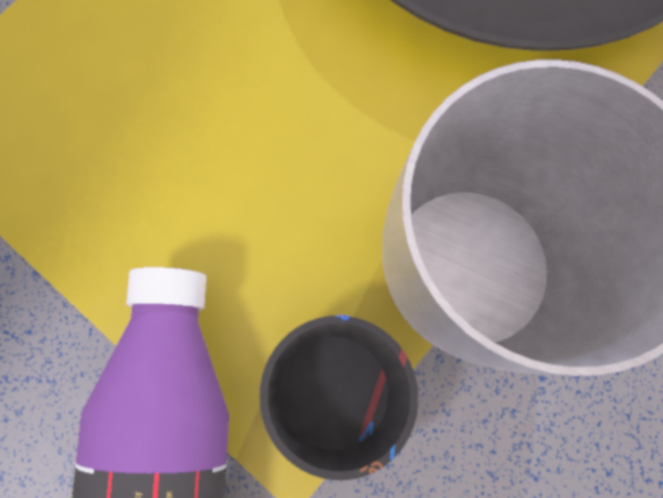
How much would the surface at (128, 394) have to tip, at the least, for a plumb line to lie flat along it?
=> 64 degrees
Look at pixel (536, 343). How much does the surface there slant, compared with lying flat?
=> 80 degrees
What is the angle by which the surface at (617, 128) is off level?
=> 89 degrees
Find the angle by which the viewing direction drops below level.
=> 78 degrees
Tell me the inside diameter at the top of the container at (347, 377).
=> 0.052 meters
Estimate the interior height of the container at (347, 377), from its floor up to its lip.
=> 0.036 meters
